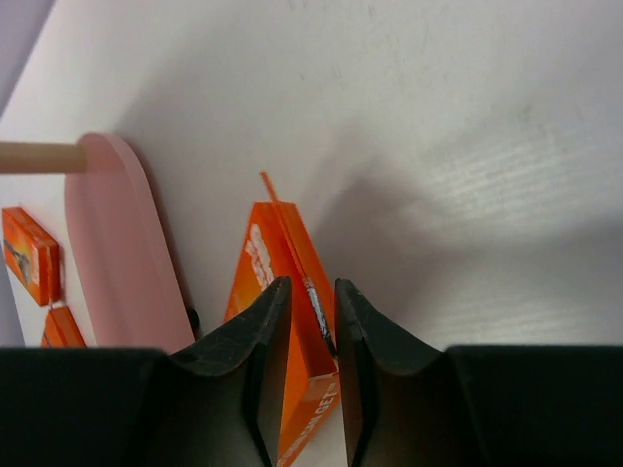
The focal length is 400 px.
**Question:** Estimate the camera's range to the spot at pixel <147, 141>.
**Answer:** 36.6 cm

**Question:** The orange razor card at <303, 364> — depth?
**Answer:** 13.8 cm

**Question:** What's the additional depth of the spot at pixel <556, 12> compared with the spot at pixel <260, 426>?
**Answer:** 7.5 cm

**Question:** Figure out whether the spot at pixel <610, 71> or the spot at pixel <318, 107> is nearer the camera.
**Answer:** the spot at pixel <610, 71>

